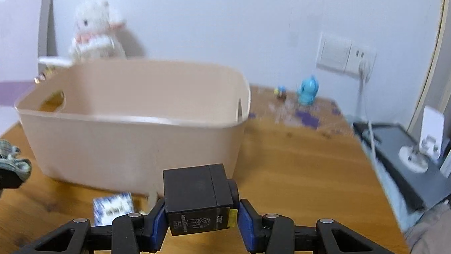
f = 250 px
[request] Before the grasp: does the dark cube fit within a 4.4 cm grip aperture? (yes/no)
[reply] Yes.
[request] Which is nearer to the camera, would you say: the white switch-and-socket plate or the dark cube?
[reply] The dark cube.
